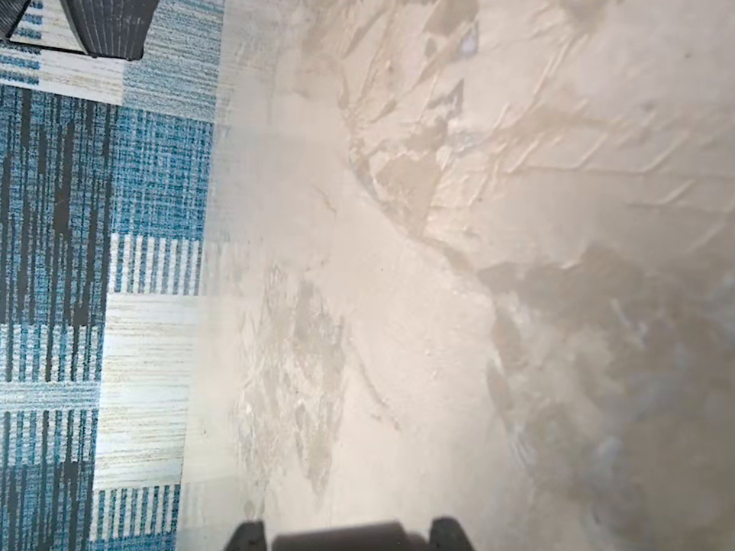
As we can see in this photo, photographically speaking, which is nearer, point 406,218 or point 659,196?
point 659,196

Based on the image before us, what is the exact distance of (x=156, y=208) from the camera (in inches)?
24.68

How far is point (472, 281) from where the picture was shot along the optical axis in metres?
0.141

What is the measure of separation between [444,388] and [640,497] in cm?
6.1

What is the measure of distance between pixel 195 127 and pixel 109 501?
47.5 cm

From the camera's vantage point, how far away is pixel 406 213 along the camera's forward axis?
173mm

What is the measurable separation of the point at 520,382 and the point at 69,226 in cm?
61.1

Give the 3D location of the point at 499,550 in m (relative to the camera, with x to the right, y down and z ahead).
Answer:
(0.031, 0.062, 0.127)

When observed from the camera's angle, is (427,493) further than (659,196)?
Yes

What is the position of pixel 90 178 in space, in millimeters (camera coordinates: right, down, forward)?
(-326, -108, 589)

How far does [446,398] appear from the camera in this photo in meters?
0.149

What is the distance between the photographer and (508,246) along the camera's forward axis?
129 millimetres

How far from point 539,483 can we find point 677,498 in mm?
31

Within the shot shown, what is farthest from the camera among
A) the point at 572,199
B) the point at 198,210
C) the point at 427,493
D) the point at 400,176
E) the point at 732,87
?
the point at 198,210

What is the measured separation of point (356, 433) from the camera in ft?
0.655

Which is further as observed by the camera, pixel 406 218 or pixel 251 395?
pixel 251 395

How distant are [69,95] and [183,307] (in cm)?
27.0

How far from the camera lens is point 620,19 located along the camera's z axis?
10.3cm

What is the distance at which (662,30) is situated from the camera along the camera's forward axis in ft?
0.311

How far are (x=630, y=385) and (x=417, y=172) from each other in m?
0.093

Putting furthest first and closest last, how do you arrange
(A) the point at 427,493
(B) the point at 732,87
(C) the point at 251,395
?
(C) the point at 251,395
(A) the point at 427,493
(B) the point at 732,87

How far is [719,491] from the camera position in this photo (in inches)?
3.29

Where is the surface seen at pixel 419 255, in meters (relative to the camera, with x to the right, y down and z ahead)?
(0.016, -0.006, 0.164)
